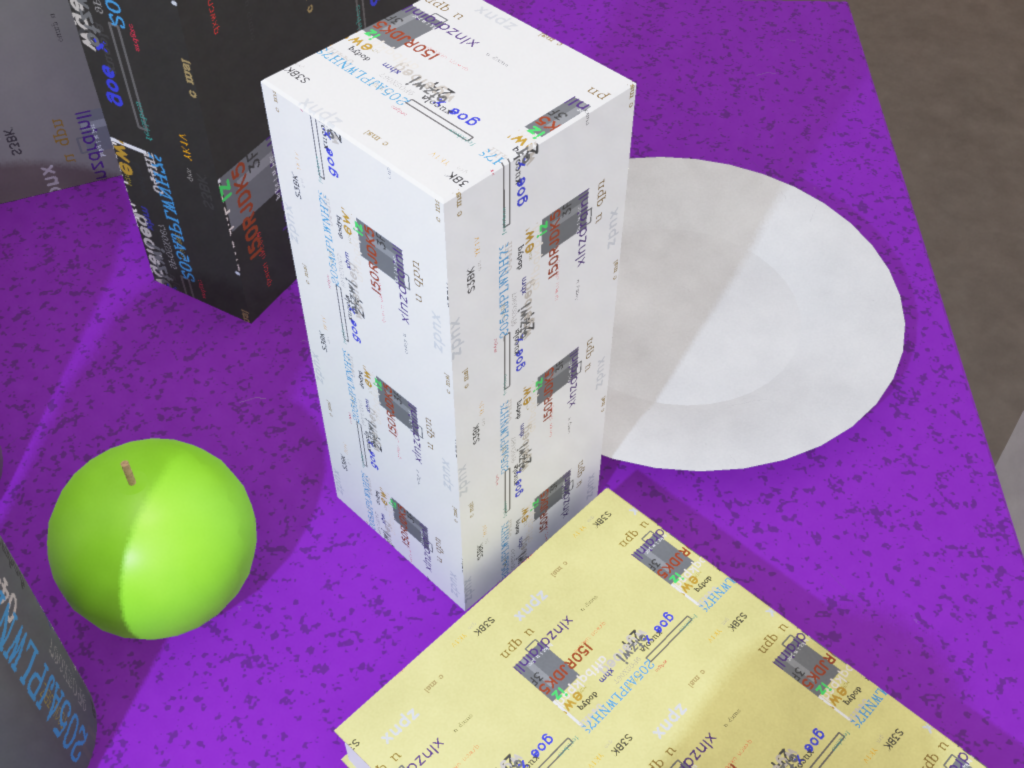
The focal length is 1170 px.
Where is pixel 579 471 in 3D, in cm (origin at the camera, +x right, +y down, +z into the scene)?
(2.5, 3.2, 42.7)

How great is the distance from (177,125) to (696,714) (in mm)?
284

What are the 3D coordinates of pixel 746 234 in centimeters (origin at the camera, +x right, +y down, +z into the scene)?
(10.9, -7.0, 54.7)

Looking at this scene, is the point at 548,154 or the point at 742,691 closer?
the point at 548,154

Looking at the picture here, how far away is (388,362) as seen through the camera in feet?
1.155

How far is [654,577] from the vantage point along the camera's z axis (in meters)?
0.405

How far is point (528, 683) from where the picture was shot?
1.242 feet

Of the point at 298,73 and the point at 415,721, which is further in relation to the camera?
the point at 415,721

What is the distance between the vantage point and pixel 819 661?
1.259ft

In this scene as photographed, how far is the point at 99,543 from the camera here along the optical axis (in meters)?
0.371

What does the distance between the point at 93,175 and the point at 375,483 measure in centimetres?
26.5

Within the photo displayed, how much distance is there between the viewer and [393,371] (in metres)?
0.353

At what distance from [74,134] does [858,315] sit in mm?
372

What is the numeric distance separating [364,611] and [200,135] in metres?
0.188

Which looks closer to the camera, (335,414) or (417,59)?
(417,59)

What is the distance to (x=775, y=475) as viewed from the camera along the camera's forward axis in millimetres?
462

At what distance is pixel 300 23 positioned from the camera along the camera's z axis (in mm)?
465
